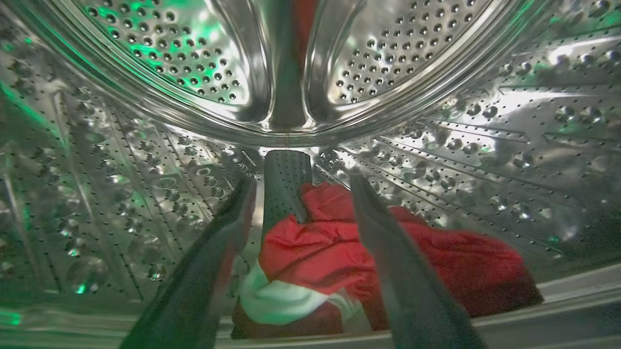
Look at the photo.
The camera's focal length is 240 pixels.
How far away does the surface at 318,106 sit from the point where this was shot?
33 centimeters.

